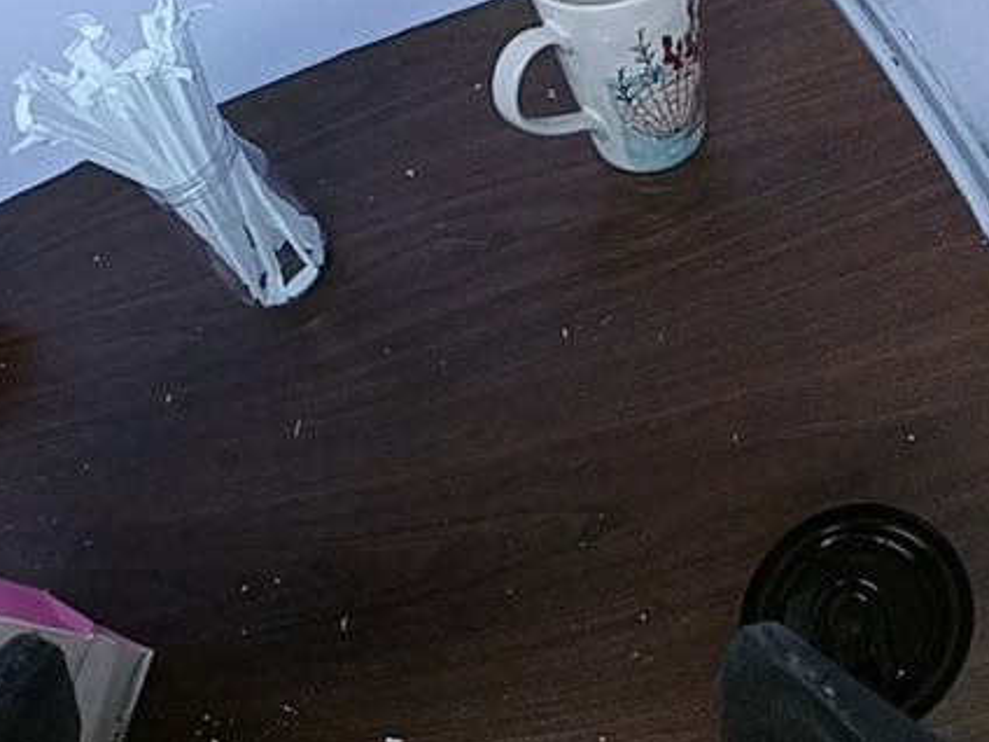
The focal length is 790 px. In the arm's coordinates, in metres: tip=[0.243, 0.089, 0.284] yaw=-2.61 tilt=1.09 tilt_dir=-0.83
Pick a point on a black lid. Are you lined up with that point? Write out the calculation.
Black lid: at (864, 579)
Where the gripper would land if lowered vertically: (632, 730)
Offset right in the image ≈ 0.103 m
Offset up in the image ≈ 0.038 m
Image right, in the arm's axes = (cos(yaw), sin(yaw)) = (cos(-2.61), sin(-2.61)) = (-0.862, -0.507)
Image up, in the arm's axes = (-sin(yaw), cos(yaw)) = (0.507, -0.862)
Move = offset right * image right + offset up * image up = 0.103 * (-0.862, -0.507) + 0.038 * (0.507, -0.862) = (-0.070, -0.085) m
Target = tip + move = (0.243, 0.089) + (-0.070, -0.085) = (0.173, 0.004) m
Distance to move = sqrt((-0.070)^2 + (-0.085)^2) = 0.110 m
Lined up (within 0.02 m)? 0.110 >= 0.02, so no
